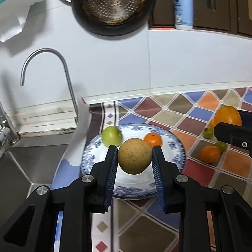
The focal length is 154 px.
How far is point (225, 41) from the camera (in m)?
0.437
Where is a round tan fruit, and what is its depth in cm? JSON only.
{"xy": [134, 160], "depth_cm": 10.7}
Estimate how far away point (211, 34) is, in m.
0.421
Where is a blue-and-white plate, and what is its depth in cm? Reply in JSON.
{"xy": [175, 149], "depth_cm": 31.7}
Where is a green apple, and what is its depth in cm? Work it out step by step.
Location: (111, 136)
Edges: (101, 136), (122, 135)
Size in the image = √((122 - 101)² + (136 - 135)²) = 21 px
Actual size ≈ 4.8 cm
Distance from the camera = focal length × actual size / size in the image = 154 × 4.8 / 21 = 35.2 cm
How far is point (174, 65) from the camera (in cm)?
46.4
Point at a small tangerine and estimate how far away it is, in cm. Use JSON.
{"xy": [152, 139], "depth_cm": 32.1}
